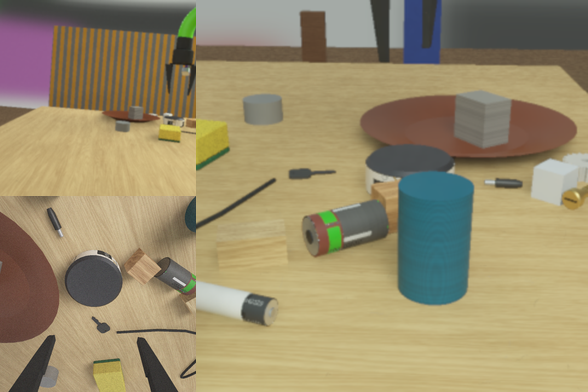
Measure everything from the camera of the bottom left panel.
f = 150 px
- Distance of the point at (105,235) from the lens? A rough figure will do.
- 8 inches.
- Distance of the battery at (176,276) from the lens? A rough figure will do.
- 8 inches.
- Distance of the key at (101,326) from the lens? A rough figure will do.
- 12 inches.
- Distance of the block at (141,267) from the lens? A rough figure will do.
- 8 inches.
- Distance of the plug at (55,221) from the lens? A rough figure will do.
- 8 inches.
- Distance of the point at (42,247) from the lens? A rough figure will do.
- 9 inches.
